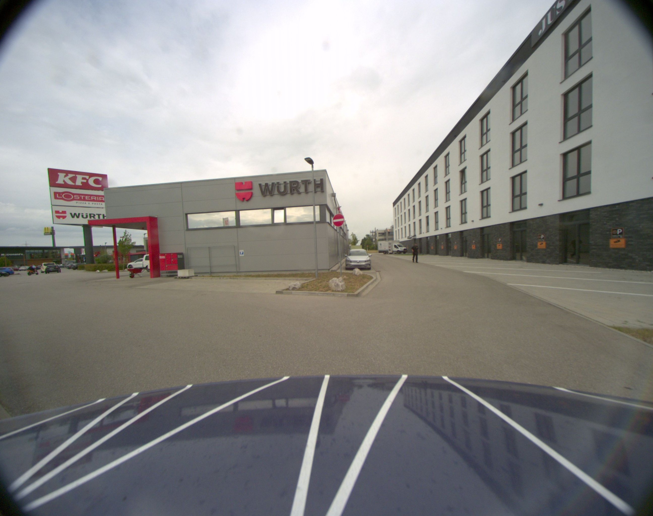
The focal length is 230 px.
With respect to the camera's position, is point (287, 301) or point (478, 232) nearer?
point (287, 301)

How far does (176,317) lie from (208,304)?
1276 millimetres

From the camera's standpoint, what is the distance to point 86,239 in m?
47.1

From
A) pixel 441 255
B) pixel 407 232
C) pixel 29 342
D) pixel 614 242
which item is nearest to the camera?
pixel 29 342

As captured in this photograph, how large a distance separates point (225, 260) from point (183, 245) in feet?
11.0

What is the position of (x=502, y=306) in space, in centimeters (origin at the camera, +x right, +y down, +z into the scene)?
(450, 119, 591)

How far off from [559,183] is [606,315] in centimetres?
1192

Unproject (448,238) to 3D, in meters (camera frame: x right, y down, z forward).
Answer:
(15.19, -2.84, 28.98)

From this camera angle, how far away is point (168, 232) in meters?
16.3

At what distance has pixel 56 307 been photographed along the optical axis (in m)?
8.57

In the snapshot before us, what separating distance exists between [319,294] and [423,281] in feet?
18.6

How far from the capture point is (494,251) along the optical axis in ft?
62.3

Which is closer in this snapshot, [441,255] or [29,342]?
[29,342]

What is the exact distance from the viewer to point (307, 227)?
15112mm

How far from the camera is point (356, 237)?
61.2 meters

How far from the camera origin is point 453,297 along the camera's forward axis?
7101 millimetres

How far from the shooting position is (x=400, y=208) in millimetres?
57151

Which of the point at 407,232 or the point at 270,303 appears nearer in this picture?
the point at 270,303

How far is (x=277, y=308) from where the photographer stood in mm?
6588

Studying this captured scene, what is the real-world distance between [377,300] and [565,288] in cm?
642

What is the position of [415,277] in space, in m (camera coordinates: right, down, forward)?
(4.79, 0.90, 12.52)

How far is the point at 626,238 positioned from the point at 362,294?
38.4 feet

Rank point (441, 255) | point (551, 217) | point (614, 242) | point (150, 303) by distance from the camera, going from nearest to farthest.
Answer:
1. point (150, 303)
2. point (614, 242)
3. point (551, 217)
4. point (441, 255)
